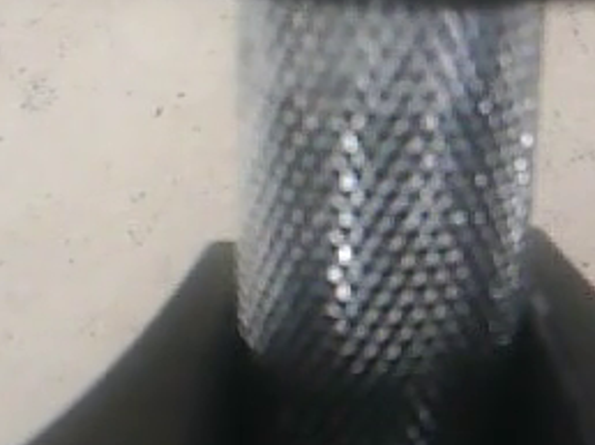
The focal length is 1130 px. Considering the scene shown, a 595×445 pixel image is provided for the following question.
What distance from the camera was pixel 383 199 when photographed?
92 millimetres

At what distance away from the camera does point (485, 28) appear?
0.089 m

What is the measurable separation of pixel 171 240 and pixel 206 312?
0.124 metres

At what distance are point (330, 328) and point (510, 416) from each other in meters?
0.019

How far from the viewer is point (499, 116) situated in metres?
0.093

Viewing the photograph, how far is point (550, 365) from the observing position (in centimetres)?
9.4

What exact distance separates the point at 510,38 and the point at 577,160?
0.114m

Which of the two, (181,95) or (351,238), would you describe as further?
(181,95)

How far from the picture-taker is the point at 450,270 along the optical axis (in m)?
0.094

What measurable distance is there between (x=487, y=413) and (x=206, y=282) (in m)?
0.031

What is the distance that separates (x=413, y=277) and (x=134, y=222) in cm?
14.7

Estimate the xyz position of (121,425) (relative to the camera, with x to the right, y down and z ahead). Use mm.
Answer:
(-13, 15, 87)

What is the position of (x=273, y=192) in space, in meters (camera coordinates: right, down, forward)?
(-0.002, -0.003, 0.096)

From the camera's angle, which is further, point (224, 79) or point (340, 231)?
point (224, 79)

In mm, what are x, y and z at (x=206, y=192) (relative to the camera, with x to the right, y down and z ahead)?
(-18, -6, 229)

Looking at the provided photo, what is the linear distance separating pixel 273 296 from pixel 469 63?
2.6 centimetres

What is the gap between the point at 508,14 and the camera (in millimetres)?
90

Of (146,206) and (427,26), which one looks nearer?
(427,26)

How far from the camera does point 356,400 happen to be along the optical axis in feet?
0.318

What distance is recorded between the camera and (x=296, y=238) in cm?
9.6

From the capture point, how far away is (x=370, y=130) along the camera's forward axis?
9.0cm
